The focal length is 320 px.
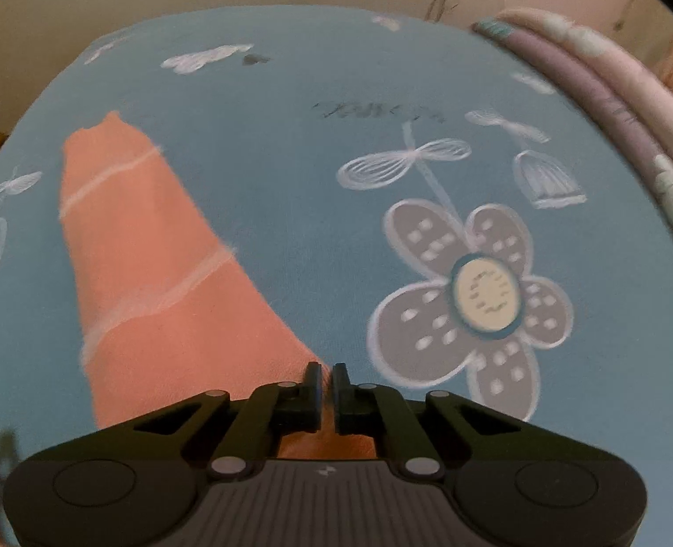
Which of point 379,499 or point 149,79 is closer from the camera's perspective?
point 379,499

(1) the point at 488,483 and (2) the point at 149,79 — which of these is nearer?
(1) the point at 488,483

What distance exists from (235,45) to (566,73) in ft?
2.113

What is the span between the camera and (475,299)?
0.671 ft

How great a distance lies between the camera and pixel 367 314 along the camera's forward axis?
19.0 cm

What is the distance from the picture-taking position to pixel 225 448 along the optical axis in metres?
0.061

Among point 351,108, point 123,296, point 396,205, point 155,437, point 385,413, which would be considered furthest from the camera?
point 351,108

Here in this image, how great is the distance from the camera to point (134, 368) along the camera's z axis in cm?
14.7

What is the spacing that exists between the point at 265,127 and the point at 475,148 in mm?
203

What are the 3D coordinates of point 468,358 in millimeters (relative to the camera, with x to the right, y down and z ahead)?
(80, 50, 183)

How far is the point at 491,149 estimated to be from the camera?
0.299m

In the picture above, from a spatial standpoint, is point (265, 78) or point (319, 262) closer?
point (319, 262)

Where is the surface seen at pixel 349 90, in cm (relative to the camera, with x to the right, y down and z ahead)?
(1.5, -20.1, 32.2)

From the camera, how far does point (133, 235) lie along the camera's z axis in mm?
187

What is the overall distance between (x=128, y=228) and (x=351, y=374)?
17.3 centimetres

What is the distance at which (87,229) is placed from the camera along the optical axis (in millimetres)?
185

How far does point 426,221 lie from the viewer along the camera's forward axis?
0.762ft

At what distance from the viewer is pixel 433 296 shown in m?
0.202

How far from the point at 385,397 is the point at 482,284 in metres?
0.149

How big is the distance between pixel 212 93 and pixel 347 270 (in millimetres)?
257

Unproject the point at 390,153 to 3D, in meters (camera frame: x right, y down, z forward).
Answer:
(0.046, -0.103, 0.267)

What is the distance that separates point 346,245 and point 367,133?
12.9 cm

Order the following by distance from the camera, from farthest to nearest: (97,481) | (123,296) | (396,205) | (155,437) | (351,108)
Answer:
(351,108) → (396,205) → (123,296) → (155,437) → (97,481)
